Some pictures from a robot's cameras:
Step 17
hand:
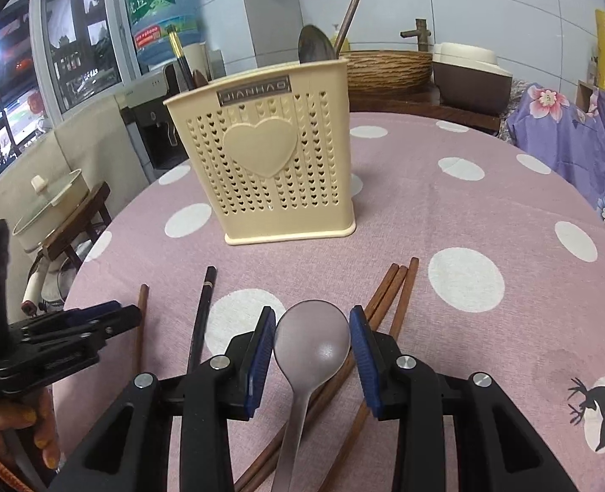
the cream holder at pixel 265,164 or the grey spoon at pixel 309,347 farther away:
The cream holder.
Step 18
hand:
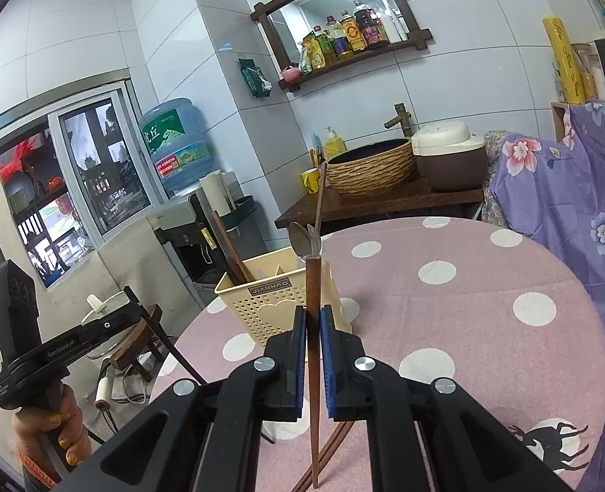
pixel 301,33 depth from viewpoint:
38.8 inches.
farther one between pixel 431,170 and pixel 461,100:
Pixel 461,100.
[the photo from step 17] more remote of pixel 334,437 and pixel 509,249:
Pixel 509,249.
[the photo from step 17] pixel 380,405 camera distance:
2.4 inches.
